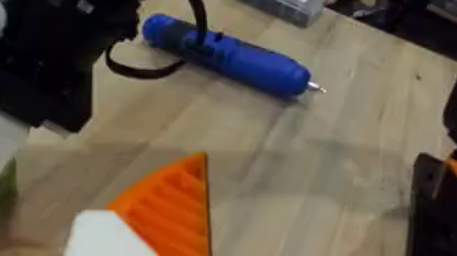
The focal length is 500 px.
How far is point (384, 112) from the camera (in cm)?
63.5
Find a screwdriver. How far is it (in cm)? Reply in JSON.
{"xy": [235, 58], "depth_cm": 57.1}
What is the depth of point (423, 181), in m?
0.502
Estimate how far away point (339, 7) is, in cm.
154.5
